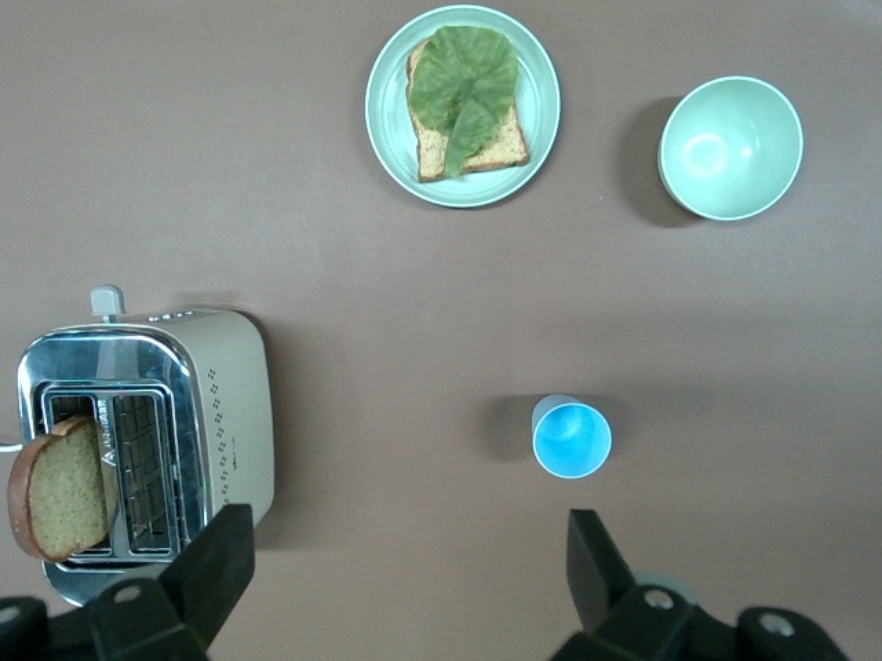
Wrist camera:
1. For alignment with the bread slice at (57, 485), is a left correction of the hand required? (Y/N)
Y
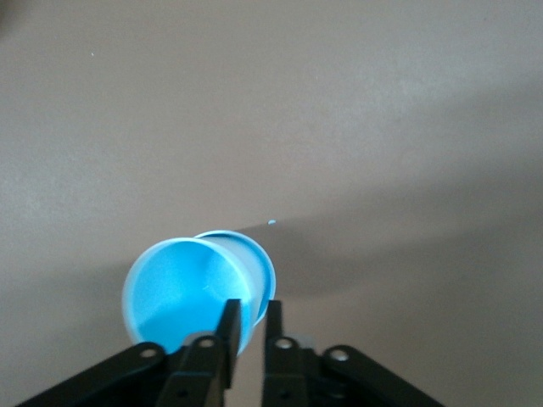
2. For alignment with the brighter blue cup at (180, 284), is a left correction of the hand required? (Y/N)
Y
